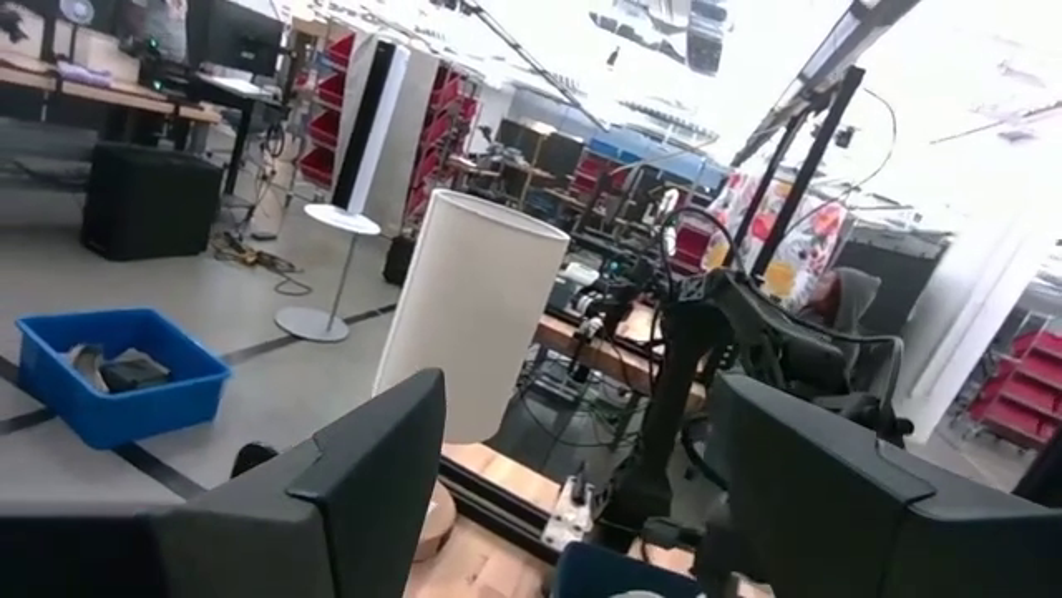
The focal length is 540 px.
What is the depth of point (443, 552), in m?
0.655
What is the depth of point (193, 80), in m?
3.396
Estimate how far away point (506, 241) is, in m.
0.519
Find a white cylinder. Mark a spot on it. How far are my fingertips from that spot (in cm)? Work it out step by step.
Where the fingertips would meet: at (584, 398), depth ≈ 11.0 cm
White cylinder: at (488, 254), depth ≈ 52.1 cm
Forward = object depth − fingertip depth = 52.1 − 11.0 = 41.1 cm
Right of the fingertips ≈ -5.4 cm
Down from the fingertips ≈ -6.6 cm
Distance = √(forward² + right² + down²) = √(41.1² + (-5.4)² + (-6.6)²) = 42.0 cm
